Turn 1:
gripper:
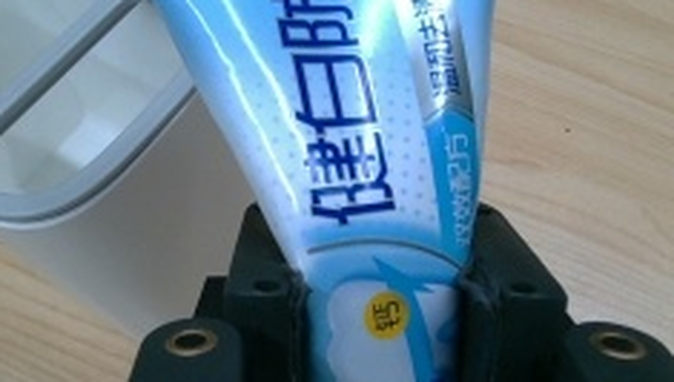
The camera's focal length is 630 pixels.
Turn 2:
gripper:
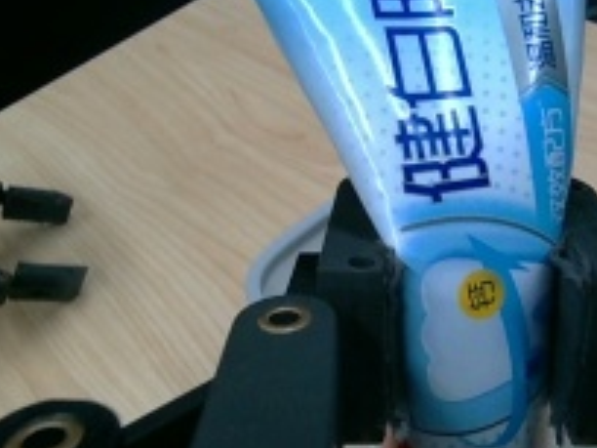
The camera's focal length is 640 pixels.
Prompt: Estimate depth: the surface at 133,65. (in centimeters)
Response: about 58.5 cm

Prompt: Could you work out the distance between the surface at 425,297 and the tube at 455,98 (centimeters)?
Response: about 2.6 cm

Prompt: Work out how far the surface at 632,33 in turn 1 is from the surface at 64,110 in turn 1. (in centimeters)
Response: about 25.4 cm

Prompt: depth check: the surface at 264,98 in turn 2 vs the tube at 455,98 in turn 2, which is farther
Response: the surface at 264,98 in turn 2

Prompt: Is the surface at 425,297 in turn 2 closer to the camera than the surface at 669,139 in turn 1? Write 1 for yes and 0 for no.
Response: 1

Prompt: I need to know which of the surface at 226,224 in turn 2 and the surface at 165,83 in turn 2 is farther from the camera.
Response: the surface at 165,83 in turn 2

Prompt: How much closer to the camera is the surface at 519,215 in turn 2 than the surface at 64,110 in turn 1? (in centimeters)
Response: 8.0 cm

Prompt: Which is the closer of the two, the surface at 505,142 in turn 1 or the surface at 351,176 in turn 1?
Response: the surface at 351,176 in turn 1

